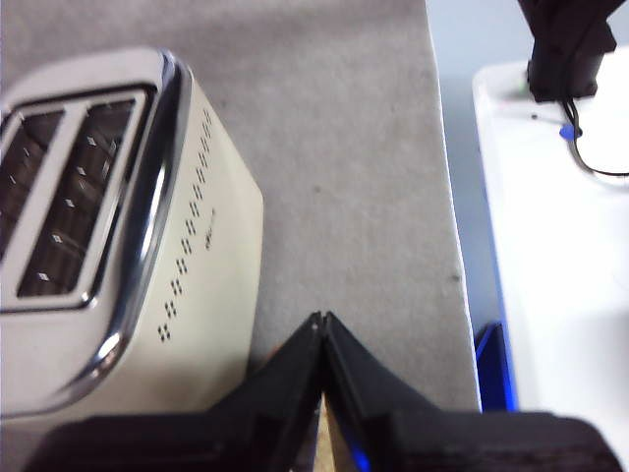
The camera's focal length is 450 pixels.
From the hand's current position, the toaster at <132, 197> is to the left.
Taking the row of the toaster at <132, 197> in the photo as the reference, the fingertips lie below it.
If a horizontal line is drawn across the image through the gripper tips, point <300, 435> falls below it.
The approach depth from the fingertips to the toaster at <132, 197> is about 137 millimetres.
